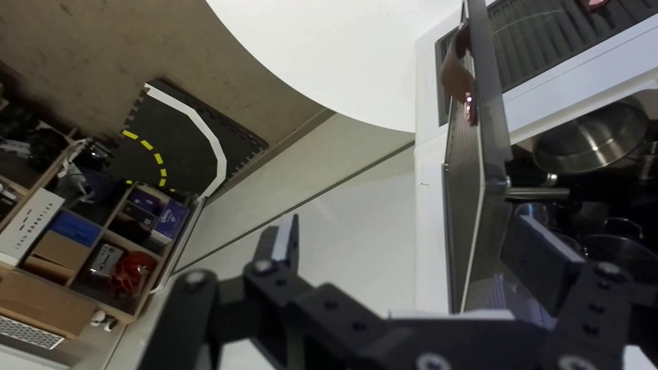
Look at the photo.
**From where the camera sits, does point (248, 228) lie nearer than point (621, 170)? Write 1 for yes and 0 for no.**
0

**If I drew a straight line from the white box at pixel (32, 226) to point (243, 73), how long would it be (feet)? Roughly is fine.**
About 4 feet

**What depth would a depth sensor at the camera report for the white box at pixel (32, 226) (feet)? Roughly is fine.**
About 6 feet

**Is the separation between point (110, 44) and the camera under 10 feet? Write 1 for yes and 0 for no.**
1

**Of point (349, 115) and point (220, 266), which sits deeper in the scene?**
Point (220, 266)

